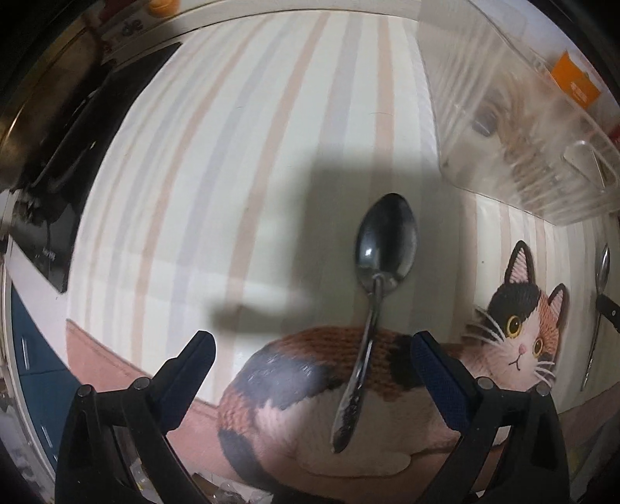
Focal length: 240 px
Is point (354, 107) nearer to the camera than the metal spoon at pixel (382, 271), or the other way round?
The metal spoon at pixel (382, 271).
How far back is the counter at pixel (271, 116) relative to point (262, 401), as seen by the camera?
3.1 cm.
What is the range offset of point (154, 168) behind point (494, 298)?
3.7 cm.
How far does the camera sit from point (188, 205)?
15.2 cm.
If you measured straight from the metal spoon at pixel (382, 271) to the counter at pixel (271, 116) with a ruler, what would you get?
14.1 cm.
If you stretched a string from point (354, 107) straight to point (175, 232), how long would it be?
16.3 cm.
How far apart are point (494, 298) and point (262, 401) in real space, point to point?
16.5 cm.
How far does the camera sit from point (324, 149)?
14.9 cm.
